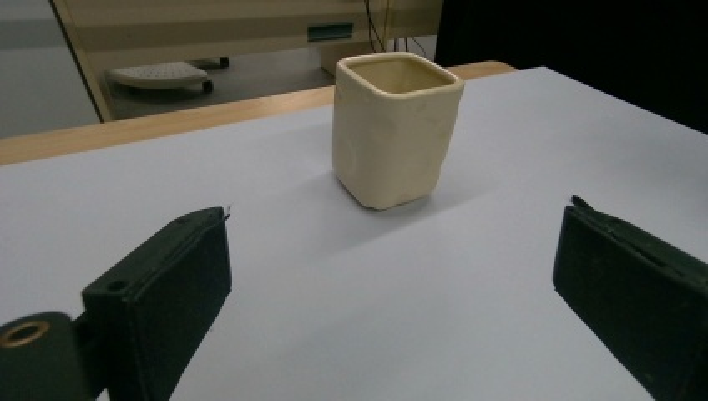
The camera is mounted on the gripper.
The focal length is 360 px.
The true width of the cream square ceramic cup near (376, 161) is 3.8 inches.
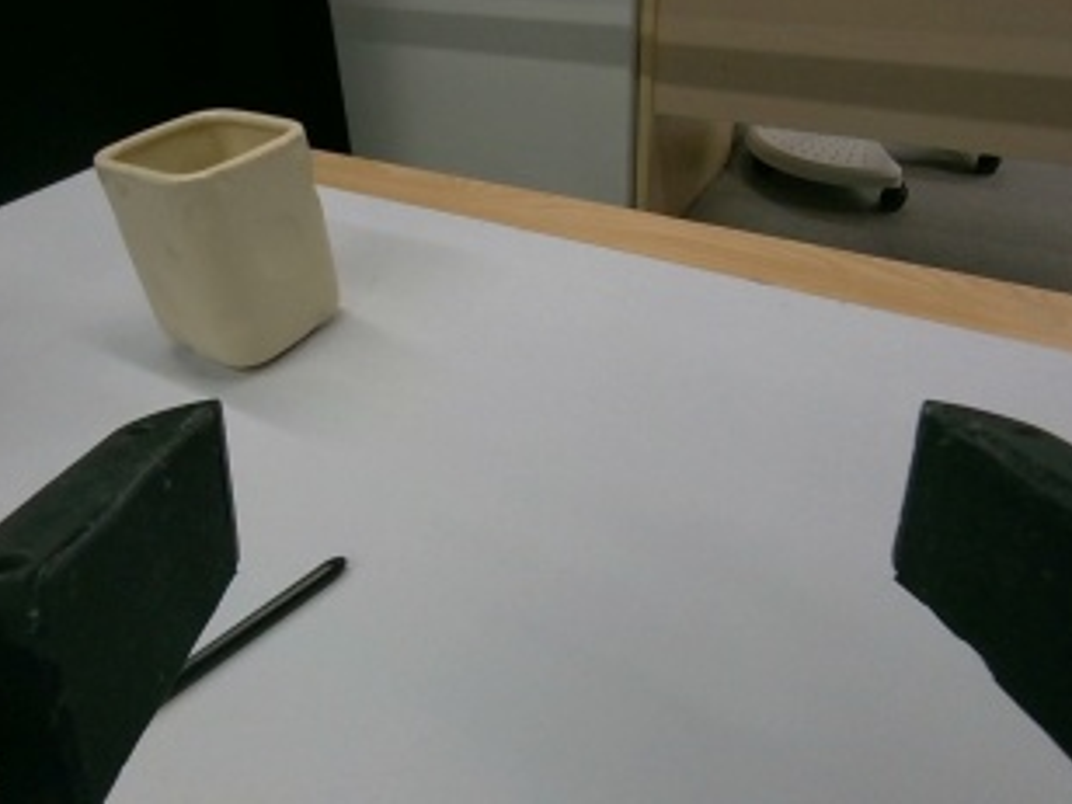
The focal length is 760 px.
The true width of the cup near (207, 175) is 3.8 inches.
